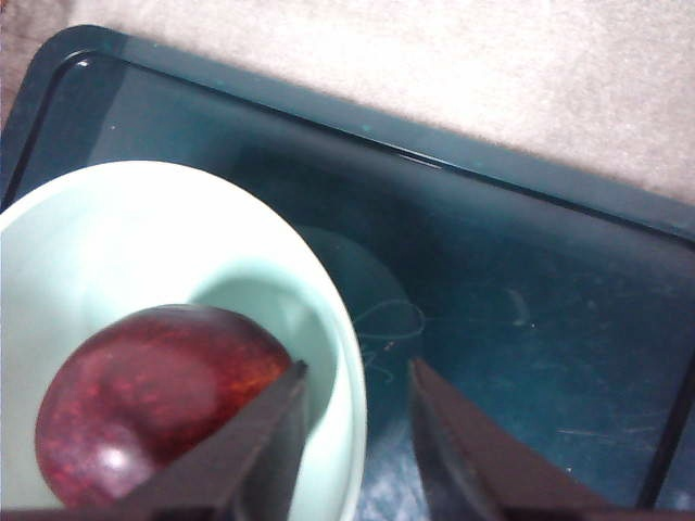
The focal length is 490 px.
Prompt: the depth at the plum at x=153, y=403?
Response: 107 millimeters

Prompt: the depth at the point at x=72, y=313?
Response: 153 millimeters

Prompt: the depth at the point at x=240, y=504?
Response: 74 millimeters

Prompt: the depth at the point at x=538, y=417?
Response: 148 millimeters

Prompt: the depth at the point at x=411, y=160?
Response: 163 millimeters

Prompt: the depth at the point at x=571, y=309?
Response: 148 millimeters

